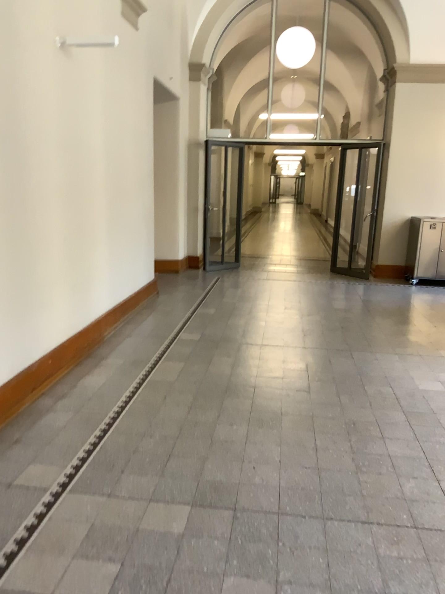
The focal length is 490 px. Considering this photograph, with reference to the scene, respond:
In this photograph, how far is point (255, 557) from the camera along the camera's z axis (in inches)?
77.7

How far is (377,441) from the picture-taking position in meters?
2.89

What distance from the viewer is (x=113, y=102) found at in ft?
15.4

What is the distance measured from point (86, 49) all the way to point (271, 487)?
11.6ft

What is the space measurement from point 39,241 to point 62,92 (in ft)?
3.73

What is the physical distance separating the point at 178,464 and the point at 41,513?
2.34 ft

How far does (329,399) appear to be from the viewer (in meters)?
3.45

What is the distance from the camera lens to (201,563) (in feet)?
6.33

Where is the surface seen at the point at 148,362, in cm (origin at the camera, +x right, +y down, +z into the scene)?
(-60, 59, 405)

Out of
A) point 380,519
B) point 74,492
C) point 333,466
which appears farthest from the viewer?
point 333,466

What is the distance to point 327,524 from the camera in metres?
2.18

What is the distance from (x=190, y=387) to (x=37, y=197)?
66.4 inches

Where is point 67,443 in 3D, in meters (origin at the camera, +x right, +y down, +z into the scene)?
(-0.87, 0.86, 2.78)

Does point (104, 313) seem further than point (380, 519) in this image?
Yes

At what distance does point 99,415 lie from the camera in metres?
3.13

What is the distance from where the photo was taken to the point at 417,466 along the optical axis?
2.64 metres

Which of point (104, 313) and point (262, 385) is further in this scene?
point (104, 313)

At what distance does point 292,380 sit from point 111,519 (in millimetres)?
1917

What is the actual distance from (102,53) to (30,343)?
8.70 ft

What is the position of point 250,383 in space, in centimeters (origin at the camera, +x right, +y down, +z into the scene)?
(22, 69, 369)

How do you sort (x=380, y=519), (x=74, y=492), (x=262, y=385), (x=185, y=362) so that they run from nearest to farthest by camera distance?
(x=380, y=519) < (x=74, y=492) < (x=262, y=385) < (x=185, y=362)

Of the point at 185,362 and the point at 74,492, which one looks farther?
the point at 185,362

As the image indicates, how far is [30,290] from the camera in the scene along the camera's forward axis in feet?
10.7
